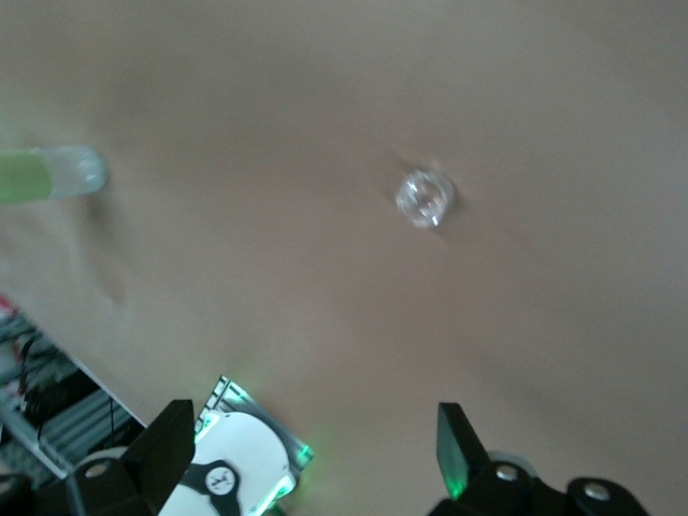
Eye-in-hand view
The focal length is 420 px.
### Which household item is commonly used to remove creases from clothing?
A clothes iron

### Need depth of point <324, 349> from the camera. Use meters. Leave out the unit.
0.581

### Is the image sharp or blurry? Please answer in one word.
Blurry

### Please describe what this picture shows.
The picture shows a pale tabletop seen from above, with a small clear object, a partly visible clear and light green cylindrical object, and dark gripper fingers beside a white device with green lights at the lower edge.

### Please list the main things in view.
Tabletop, small clear object, green-and-clear cylinder, gripper fingers, white device

### Which has the larger depth value, the point located at <48, 174> or point <233, 26>?
point located at <48, 174>

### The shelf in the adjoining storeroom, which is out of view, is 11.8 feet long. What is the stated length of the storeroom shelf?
The storeroom shelf is stated to be 11.8 feet long.

### distance from camera to point <204, 37>, in meters? Leave out the unit.
0.507

